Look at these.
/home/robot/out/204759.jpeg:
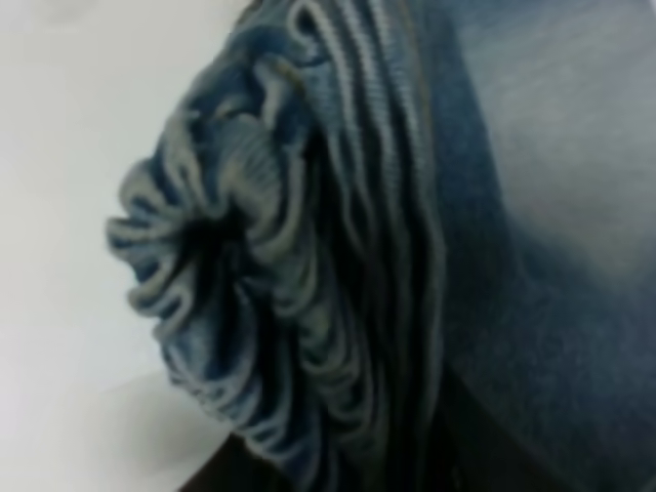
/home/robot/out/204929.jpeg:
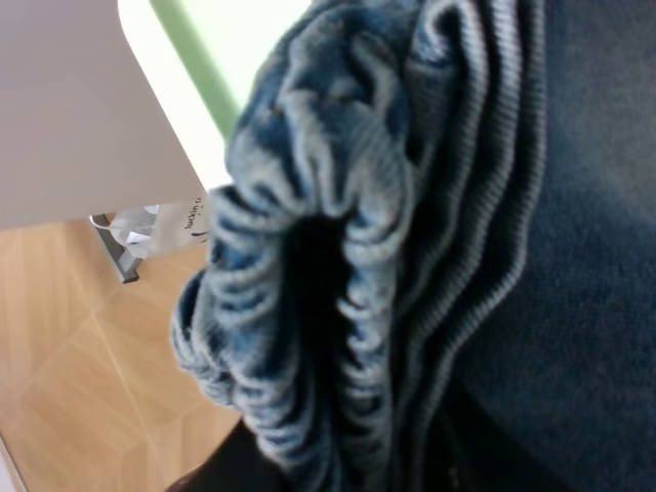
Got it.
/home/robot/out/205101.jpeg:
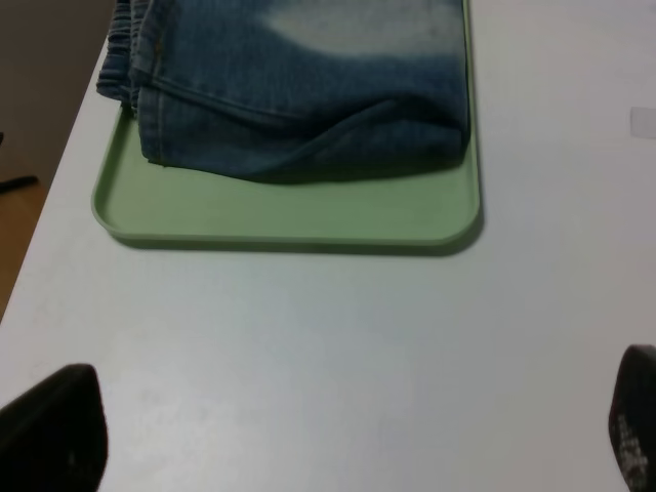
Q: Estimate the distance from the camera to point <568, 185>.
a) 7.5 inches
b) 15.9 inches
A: b
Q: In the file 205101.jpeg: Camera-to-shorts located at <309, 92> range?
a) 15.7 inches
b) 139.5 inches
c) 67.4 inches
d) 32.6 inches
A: a
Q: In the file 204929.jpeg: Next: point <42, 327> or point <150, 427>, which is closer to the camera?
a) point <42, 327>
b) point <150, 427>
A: b
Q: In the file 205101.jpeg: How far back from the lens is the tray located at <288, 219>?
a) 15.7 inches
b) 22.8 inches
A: a
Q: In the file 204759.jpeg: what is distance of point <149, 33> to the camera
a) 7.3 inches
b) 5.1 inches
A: a
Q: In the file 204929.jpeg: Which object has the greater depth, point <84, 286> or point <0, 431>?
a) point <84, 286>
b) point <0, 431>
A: b
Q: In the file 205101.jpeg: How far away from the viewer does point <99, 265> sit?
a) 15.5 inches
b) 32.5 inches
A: a
